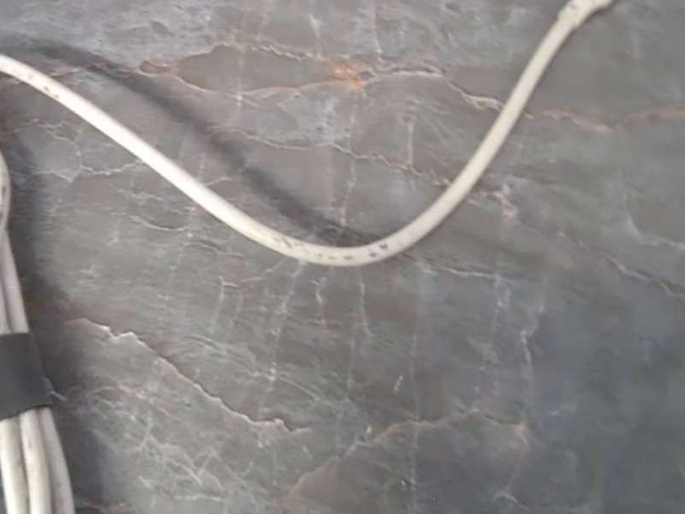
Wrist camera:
Given point (249,13) and point (674,439), the farther one from the lens is point (249,13).
Going straight from point (238,500) to point (472,359) covers 0.069 m.
The image puts point (564,312) at a depth of 0.158 m.
The depth of point (210,324) is 0.161 m.
In this image, the depth of point (70,102) is roughly 0.160 m.
The estimated depth of point (472,359) from the camera is 0.156 m.
Measured from the camera, point (238,500) is 0.150 m away.
